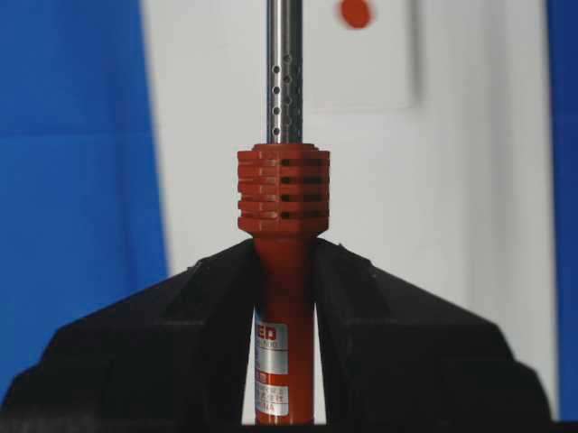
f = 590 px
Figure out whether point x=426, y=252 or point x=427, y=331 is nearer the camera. point x=427, y=331
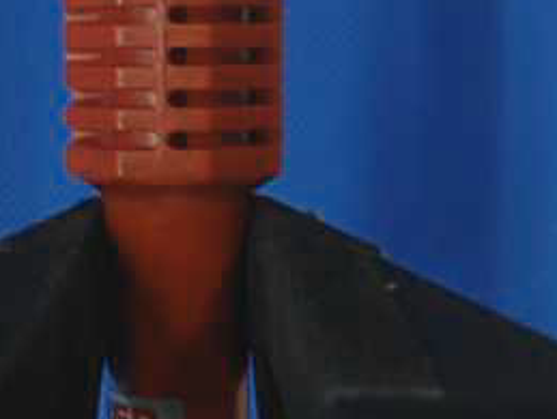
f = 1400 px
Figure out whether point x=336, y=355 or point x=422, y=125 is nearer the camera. point x=336, y=355
